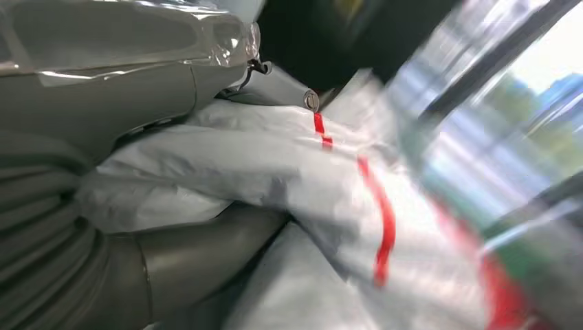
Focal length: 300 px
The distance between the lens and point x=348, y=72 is 27.1 cm.
